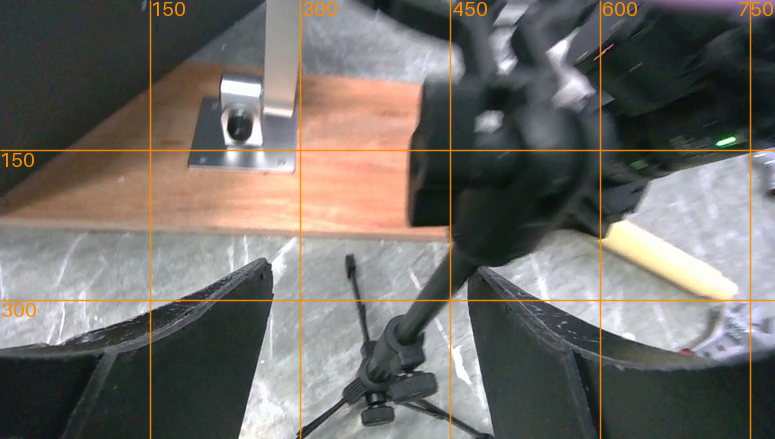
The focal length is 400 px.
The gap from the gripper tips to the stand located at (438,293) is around 3.0 cm.
